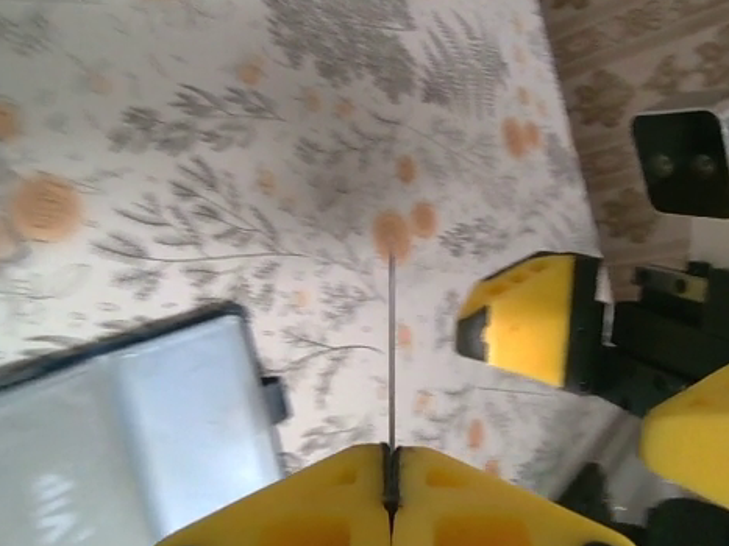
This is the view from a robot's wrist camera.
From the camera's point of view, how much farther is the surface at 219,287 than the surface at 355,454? The gap is 8.7 in.
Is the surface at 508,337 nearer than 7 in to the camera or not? no
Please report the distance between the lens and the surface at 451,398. Roughly 17.3 in.
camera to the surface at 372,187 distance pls 15.9 in from the camera.
